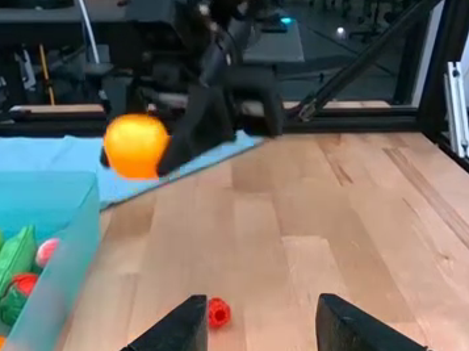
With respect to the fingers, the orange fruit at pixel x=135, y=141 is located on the left.
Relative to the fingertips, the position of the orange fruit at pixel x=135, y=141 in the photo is higher.
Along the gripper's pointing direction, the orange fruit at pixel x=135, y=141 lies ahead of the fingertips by 22.9 cm.
